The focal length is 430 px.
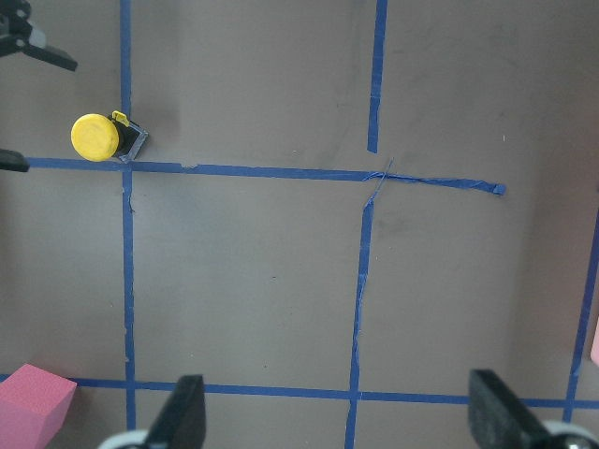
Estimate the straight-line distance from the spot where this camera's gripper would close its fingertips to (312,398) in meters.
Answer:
0.333

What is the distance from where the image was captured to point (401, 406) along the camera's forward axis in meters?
0.469

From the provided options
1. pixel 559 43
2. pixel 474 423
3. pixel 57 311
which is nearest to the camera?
pixel 474 423

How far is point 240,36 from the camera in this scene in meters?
0.408

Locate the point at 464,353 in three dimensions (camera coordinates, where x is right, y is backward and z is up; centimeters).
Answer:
(17.3, -45.8, -13.4)

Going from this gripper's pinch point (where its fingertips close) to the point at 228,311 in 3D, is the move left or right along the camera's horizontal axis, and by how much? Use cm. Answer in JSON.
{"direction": "left", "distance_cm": 8.7}

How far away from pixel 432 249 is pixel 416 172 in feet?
0.262

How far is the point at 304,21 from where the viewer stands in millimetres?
405

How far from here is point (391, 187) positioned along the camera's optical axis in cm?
43.0

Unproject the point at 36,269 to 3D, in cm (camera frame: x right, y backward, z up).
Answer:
(-27.2, -44.7, -4.5)

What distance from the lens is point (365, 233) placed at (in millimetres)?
438

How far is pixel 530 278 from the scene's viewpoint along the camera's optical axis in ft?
1.458

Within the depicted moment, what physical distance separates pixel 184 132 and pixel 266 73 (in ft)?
0.318

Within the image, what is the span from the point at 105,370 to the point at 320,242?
0.268 meters

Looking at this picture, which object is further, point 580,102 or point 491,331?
point 491,331

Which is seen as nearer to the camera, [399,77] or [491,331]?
[399,77]

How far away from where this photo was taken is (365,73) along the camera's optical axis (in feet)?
1.352

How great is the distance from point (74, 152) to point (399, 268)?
344mm

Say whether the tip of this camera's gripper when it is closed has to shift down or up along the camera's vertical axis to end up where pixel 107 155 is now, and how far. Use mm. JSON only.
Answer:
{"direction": "up", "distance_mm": 115}

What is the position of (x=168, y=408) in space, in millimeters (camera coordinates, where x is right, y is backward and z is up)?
(-37, -122, -51)

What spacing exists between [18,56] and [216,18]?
194 millimetres

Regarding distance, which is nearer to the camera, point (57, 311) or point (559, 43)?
point (559, 43)

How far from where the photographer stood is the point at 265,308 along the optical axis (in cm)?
45.1

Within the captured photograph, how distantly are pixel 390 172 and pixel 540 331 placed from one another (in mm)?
232

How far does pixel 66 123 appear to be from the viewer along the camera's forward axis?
0.422 meters

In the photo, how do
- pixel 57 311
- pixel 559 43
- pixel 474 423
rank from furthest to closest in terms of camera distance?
pixel 57 311, pixel 559 43, pixel 474 423

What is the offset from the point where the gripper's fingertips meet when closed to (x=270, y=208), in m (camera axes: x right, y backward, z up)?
(-0.043, -0.274, 0.076)
